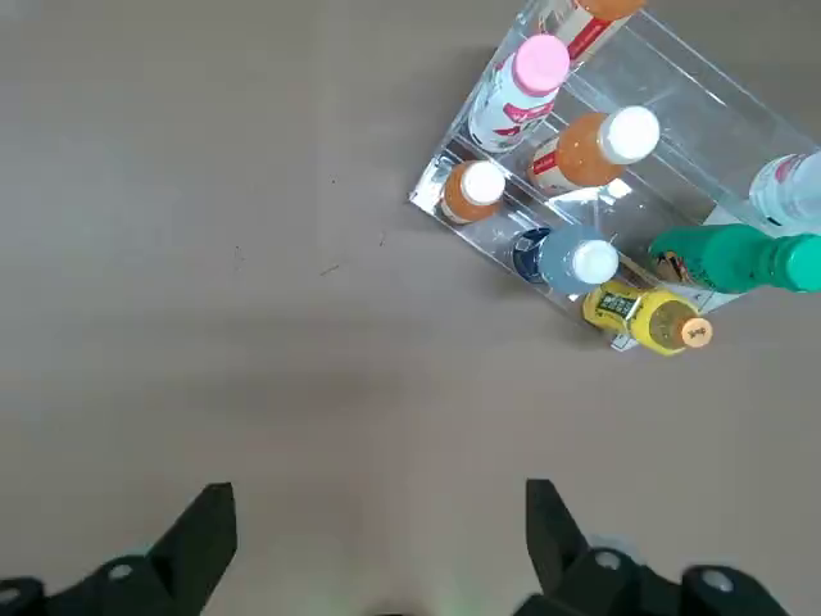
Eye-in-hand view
**Question:** Scanning the photo from top to bottom, which of the yellow bottle at 665,324 or the drink at 594,148 would you reach last?
**Answer:** the yellow bottle

**Question:** Suppose the yellow bottle at 665,324 is slid to the right in the camera's view while the gripper stays still. Relative to the gripper, is the yellow bottle at 665,324 moving away from it or toward it?
**Answer:** away from it

